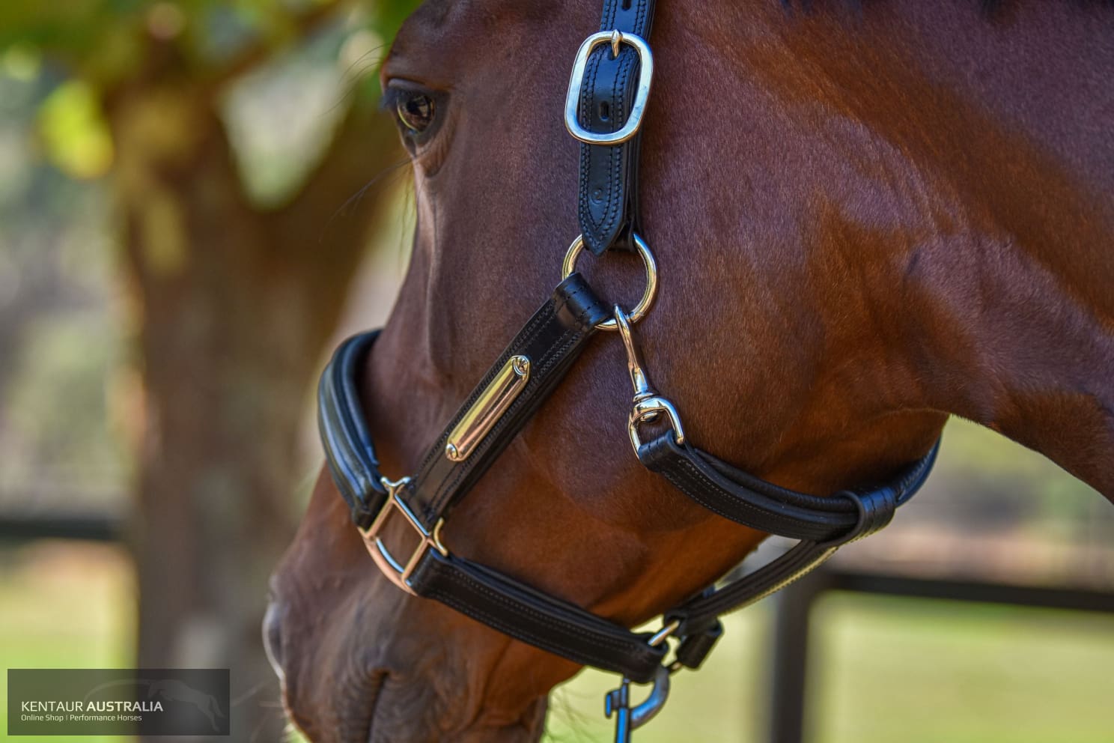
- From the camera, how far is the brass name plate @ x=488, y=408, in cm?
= 92.3
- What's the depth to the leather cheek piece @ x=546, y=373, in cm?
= 89.7
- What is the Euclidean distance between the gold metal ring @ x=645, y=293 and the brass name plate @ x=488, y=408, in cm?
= 11.7
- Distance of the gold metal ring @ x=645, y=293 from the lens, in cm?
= 86.9
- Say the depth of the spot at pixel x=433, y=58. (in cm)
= 93.8
